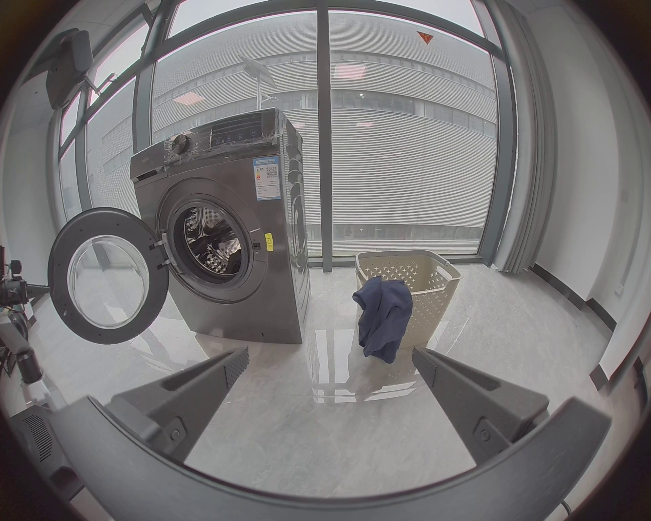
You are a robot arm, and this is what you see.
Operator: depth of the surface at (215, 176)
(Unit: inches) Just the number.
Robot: 16.1
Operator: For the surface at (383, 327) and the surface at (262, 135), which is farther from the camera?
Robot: surface at (383, 327)
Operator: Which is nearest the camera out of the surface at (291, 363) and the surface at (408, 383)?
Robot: surface at (408, 383)
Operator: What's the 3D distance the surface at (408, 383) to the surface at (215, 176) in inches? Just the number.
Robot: 36.5
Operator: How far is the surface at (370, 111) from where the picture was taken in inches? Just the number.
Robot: 36.3
